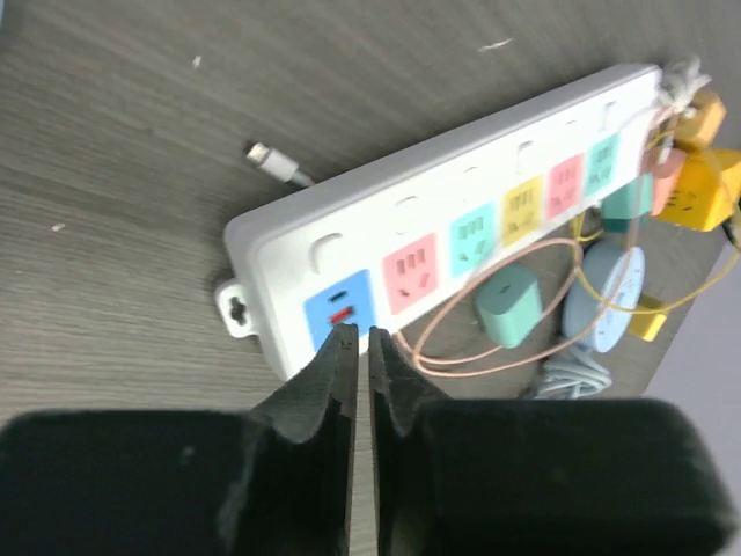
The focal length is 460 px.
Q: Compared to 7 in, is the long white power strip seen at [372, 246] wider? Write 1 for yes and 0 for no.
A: 0
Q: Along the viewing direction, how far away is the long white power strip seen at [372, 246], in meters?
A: around 0.194 m
